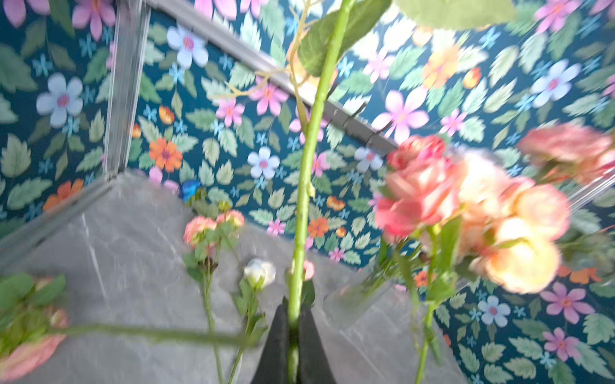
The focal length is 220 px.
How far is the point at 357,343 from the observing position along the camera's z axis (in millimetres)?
551

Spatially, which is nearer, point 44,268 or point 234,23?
point 44,268

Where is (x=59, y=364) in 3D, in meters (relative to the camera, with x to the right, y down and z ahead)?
(-0.312, 0.210, 0.279)

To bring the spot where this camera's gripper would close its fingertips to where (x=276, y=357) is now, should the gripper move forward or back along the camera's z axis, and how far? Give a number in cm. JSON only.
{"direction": "back", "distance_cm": 3.0}

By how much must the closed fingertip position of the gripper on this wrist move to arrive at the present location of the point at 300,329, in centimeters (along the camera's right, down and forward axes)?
(0.1, -0.5, -1.8)

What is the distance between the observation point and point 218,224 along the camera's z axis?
531 millimetres

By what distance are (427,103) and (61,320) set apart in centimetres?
77.0

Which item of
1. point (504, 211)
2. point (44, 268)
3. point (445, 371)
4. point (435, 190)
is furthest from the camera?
point (445, 371)

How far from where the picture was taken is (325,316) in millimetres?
559

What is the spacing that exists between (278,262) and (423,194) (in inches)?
19.51

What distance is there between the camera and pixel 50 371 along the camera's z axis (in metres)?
0.27

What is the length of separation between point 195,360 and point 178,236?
0.25 m

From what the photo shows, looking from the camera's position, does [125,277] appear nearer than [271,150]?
Yes

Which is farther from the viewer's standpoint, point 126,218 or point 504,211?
point 126,218

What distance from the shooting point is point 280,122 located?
21.23 inches

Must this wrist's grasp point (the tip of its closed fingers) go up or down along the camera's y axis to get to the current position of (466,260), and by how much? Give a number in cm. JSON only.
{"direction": "down", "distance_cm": 2.5}

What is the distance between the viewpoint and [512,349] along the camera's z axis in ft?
2.14

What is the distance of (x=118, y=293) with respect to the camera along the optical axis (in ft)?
1.20

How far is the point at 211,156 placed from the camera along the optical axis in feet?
1.91

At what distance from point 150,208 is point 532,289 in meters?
0.67

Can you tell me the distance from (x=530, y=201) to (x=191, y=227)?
22.16 inches

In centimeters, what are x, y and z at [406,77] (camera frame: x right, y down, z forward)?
(25.0, -24.9, 48.9)

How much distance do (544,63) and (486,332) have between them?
755mm

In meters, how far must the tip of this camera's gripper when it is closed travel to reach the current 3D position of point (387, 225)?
0.15

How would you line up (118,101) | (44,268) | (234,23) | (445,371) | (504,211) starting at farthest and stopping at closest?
(445,371) → (118,101) → (234,23) → (44,268) → (504,211)

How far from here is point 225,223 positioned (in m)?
0.53

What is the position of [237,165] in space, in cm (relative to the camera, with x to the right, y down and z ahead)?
(-16.7, -7.2, 59.6)
